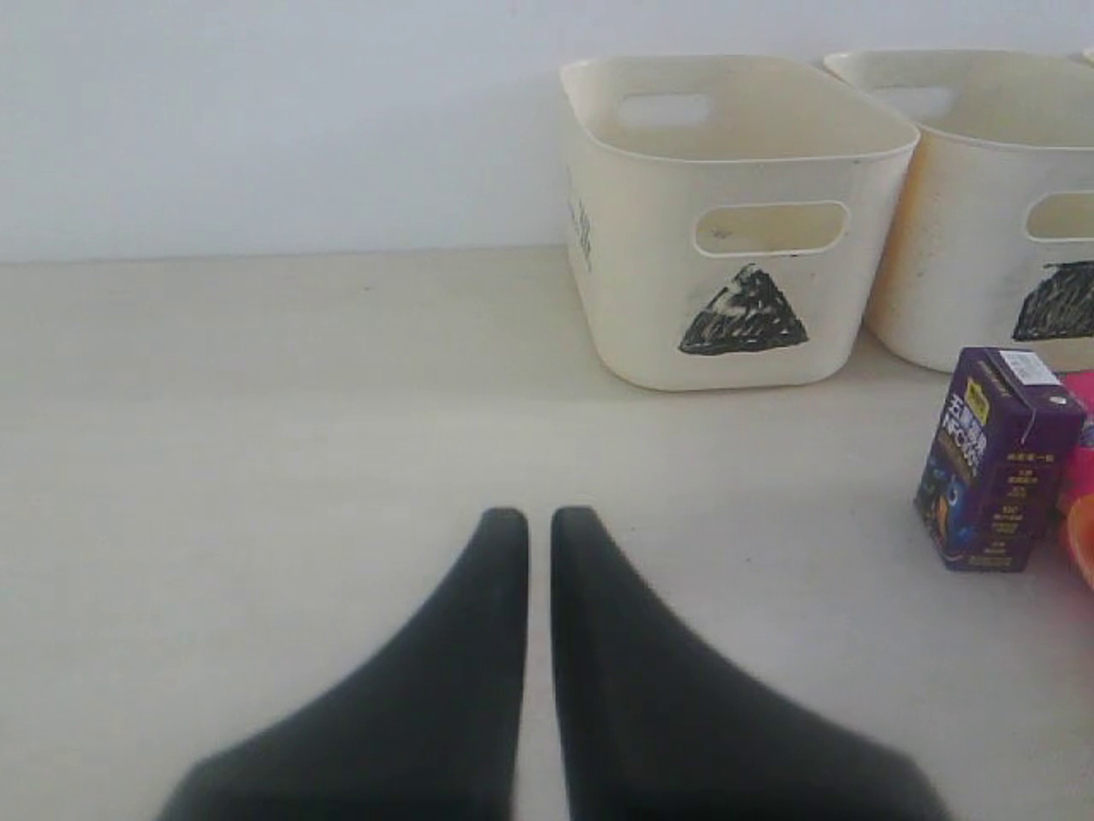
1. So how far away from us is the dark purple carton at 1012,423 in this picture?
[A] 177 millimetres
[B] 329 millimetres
B
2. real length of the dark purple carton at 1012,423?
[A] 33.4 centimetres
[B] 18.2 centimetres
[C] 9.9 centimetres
C
